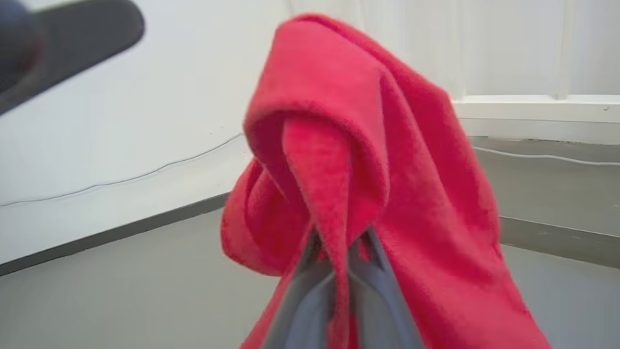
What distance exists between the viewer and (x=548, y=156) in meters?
0.777

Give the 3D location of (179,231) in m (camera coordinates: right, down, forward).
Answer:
(-0.391, 0.173, 1.049)

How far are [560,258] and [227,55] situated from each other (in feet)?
2.985

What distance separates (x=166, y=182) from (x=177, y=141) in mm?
143

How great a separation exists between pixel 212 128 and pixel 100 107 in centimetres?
28.5

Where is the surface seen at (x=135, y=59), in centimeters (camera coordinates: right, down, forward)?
(-43.8, -29.0, 89.4)

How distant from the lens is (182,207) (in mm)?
1133

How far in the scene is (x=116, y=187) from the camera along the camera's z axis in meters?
1.039

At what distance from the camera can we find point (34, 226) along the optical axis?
1.026 meters

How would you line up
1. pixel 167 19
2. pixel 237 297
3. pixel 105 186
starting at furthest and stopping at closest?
pixel 105 186 → pixel 167 19 → pixel 237 297

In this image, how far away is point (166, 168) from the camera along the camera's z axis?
105.6 cm

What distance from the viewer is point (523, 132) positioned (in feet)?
2.946

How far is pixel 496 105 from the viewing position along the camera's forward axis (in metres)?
0.683

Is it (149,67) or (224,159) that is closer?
(149,67)

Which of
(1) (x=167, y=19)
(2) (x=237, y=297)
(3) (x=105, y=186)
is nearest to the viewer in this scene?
(2) (x=237, y=297)

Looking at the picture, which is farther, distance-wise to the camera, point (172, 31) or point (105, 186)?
point (105, 186)

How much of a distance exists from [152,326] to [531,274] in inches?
30.96

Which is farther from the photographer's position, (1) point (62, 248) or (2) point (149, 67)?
(1) point (62, 248)

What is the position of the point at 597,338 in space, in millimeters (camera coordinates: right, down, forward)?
(445, 254, 477)

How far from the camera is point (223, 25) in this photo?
2.960ft

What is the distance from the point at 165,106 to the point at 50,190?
0.419 meters

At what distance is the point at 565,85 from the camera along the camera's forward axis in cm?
60.3

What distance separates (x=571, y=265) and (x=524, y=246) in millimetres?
86
